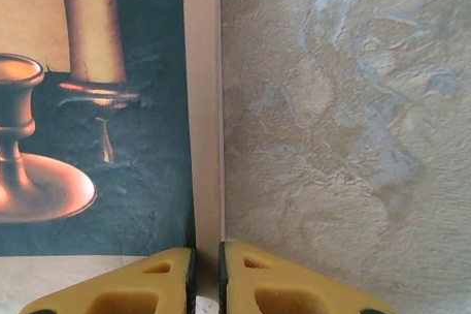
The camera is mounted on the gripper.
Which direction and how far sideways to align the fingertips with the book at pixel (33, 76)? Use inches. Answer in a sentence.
The left/right gap between the gripper fingers and the book at pixel (33, 76) measures 1.4 inches to the left.
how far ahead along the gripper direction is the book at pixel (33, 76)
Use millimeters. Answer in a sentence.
The gripper's remaining advance to be level with the book at pixel (33, 76) is 8 millimeters.
